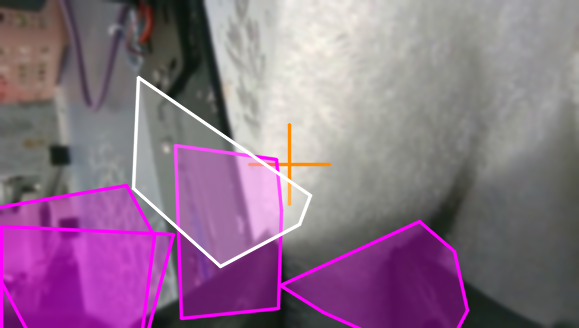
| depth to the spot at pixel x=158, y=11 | 0.340 meters. |
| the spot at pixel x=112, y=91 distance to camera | 0.500 meters. |
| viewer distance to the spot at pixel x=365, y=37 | 0.098 meters. |
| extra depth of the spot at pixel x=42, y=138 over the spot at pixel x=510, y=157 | 2.025 meters. |
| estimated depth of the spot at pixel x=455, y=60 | 0.096 meters. |
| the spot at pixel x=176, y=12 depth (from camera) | 0.314 meters. |
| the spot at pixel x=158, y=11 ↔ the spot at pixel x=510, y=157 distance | 0.290 meters. |
